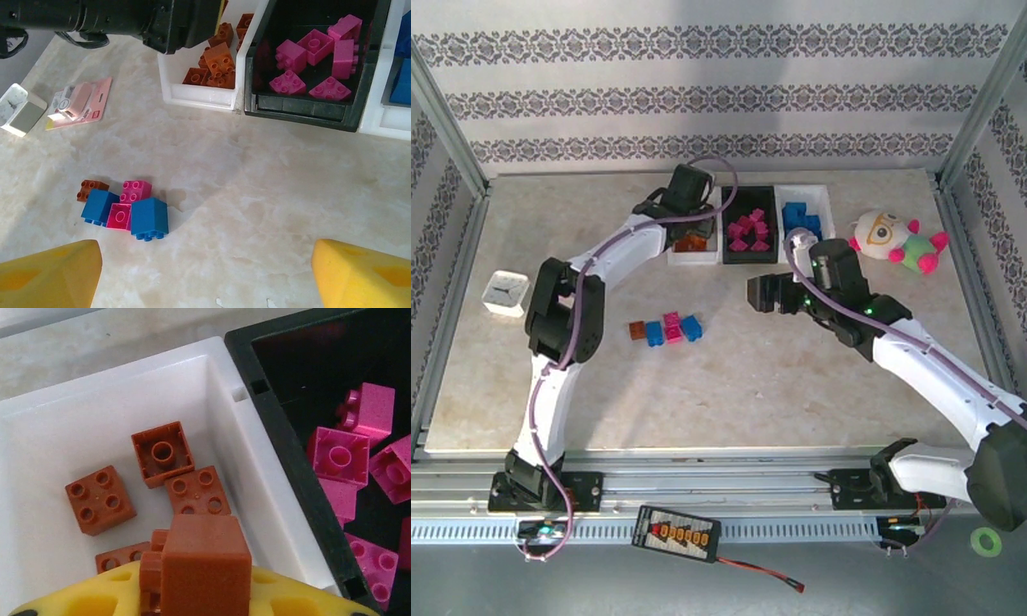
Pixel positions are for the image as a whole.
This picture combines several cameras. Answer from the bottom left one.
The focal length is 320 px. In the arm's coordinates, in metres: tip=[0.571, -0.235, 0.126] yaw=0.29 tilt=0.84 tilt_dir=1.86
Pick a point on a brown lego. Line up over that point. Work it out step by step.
Brown lego: at (206, 565)
Going straight down, the gripper lands at: (193, 579)
Error right in the picture ~ 0.002 m
Error up in the picture ~ 0.001 m
Picture right, in the arm's axes = (cos(yaw), sin(yaw)) = (cos(0.29), sin(0.29)) = (0.958, 0.286)
Picture up, in the arm's axes = (-sin(yaw), cos(yaw)) = (-0.286, 0.958)
Move = error right * picture right + error up * picture up = 0.002 * (0.958, 0.286) + 0.001 * (-0.286, 0.958) = (0.002, 0.002) m
New position = tip + move = (0.571, -0.235) + (0.002, 0.002) = (0.573, -0.233) m
Length of the move = sqrt(0.002**2 + 0.002**2) = 0.003 m
Already lined up (within 0.02 m)? 0.003 < 0.02, so yes
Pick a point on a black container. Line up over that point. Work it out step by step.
Black container: at (290, 456)
Going straight down, the gripper lands at: (193, 579)
Error right in the picture ~ 0.041 m
Error up in the picture ~ 0.049 m
Picture right, in the arm's axes = (cos(yaw), sin(yaw)) = (cos(0.29), sin(0.29)) = (0.958, 0.286)
Picture up, in the arm's axes = (-sin(yaw), cos(yaw)) = (-0.286, 0.958)
Move = error right * picture right + error up * picture up = 0.041 * (0.958, 0.286) + 0.049 * (-0.286, 0.958) = (0.025, 0.059) m
New position = tip + move = (0.571, -0.235) + (0.025, 0.059) = (0.596, -0.176) m
Length of the move = sqrt(0.025**2 + 0.059**2) = 0.064 m
Already lined up (within 0.02 m)? 0.064 >= 0.02, so no
